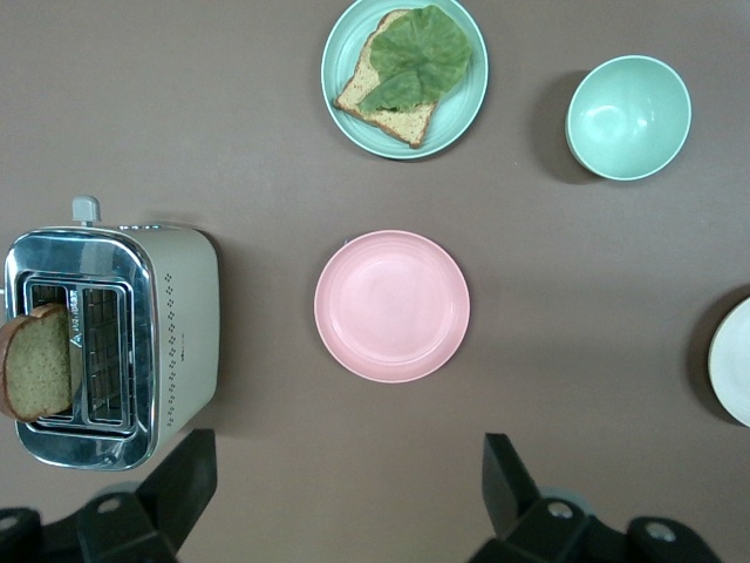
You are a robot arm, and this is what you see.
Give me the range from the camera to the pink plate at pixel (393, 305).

Approx. 60.4 cm

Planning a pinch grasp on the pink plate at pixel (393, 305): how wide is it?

Approx. 20.1 cm

